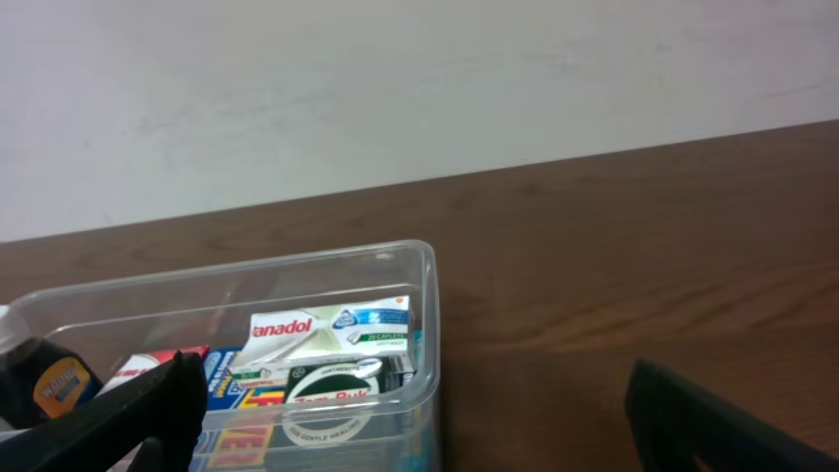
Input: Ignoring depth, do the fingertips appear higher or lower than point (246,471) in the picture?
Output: Higher
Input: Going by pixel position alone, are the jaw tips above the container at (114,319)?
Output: No
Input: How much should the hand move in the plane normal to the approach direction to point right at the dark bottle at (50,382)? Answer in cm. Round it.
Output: Left by 27 cm, down by 16 cm
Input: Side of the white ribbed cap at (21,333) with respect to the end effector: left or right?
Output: Left
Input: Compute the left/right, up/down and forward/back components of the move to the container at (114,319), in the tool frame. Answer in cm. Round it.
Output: Left by 24 cm, down by 13 cm, forward by 21 cm
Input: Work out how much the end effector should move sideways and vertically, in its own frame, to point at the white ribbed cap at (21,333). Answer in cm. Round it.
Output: Left by 29 cm, down by 12 cm
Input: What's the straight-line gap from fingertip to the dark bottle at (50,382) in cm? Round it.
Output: 35 cm
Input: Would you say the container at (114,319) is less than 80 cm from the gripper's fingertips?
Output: Yes
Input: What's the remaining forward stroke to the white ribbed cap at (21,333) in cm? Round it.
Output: 17 cm
